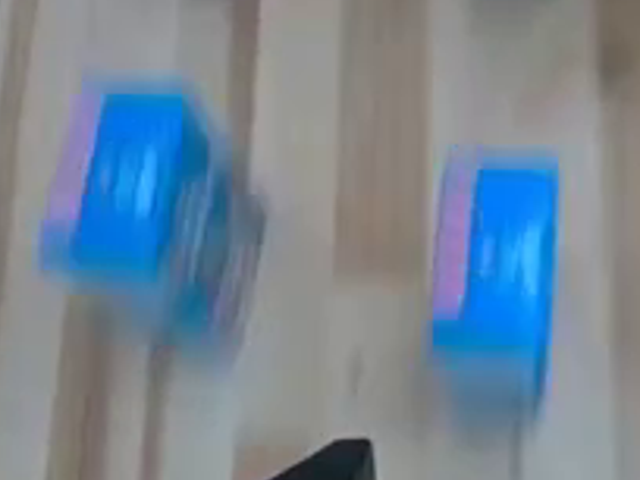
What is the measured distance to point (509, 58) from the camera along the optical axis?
1.758 feet

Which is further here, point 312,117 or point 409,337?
point 312,117

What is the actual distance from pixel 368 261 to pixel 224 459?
116mm

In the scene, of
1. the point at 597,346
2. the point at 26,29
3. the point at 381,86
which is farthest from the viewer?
the point at 26,29

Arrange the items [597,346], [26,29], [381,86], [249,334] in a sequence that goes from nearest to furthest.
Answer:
[597,346] → [249,334] → [381,86] → [26,29]

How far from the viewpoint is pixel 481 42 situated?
542 mm

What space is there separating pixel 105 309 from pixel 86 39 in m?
0.154

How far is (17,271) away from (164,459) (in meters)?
0.125

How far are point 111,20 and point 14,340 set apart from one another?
0.180m

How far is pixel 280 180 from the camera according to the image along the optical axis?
53.6 centimetres

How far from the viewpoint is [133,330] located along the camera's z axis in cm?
52.2

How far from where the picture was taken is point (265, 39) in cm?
56.9

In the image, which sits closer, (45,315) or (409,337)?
(409,337)

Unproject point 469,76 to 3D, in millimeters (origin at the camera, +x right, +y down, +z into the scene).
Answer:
(79, -85, 537)

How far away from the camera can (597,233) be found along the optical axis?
490 mm

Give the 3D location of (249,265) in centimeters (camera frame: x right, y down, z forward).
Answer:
(-3.1, 1.3, 50.7)

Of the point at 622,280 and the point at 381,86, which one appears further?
the point at 381,86

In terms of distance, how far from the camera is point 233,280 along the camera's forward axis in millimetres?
489

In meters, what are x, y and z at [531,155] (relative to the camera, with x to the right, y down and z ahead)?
(0.108, -0.043, 0.513)

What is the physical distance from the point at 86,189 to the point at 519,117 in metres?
0.222

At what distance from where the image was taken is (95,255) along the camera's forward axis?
0.403 m

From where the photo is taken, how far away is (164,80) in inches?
22.47

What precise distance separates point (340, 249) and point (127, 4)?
18.8cm
